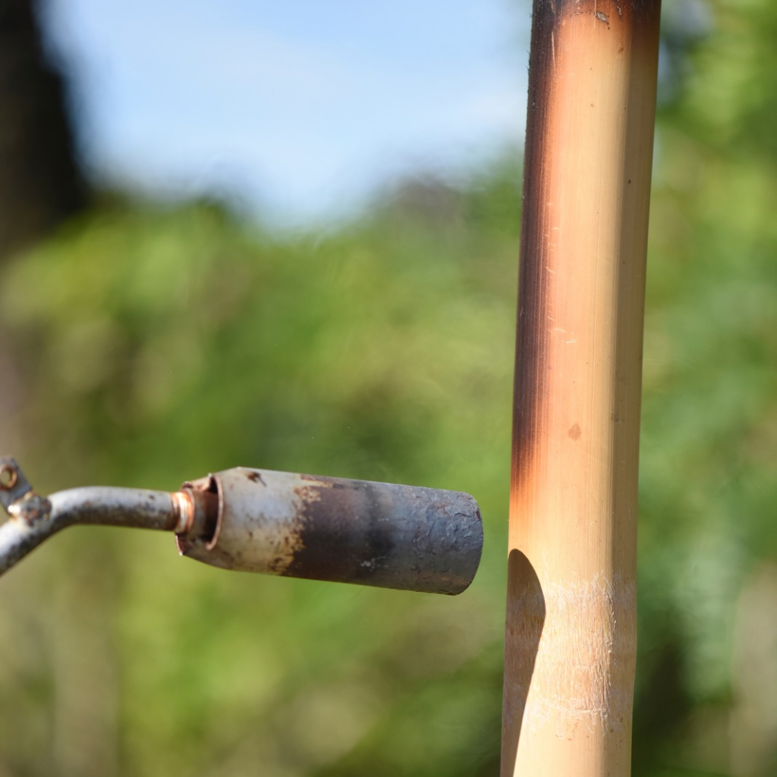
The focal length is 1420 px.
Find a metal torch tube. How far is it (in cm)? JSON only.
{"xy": [334, 530], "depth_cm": 58.5}
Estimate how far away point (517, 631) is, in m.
0.633
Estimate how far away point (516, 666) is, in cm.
63.4
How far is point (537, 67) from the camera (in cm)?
64.8
